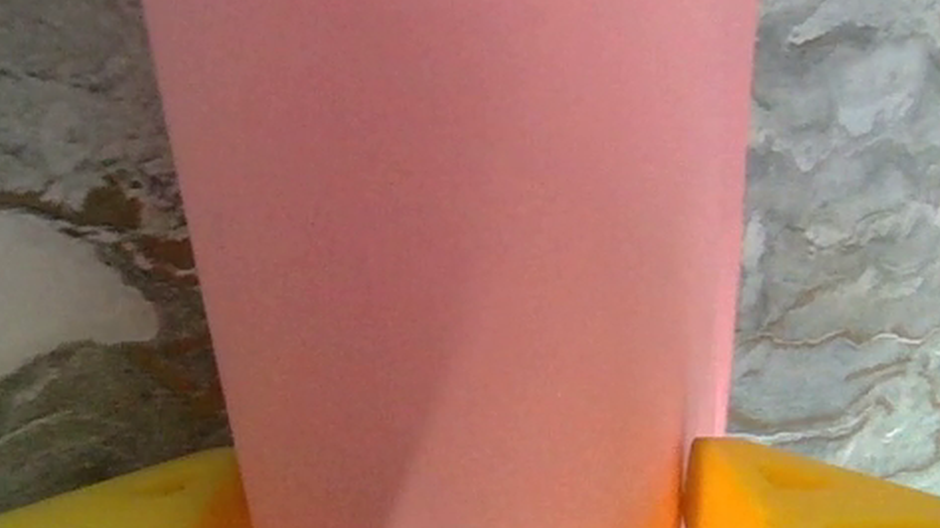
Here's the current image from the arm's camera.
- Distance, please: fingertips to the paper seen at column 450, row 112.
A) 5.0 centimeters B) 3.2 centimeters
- A
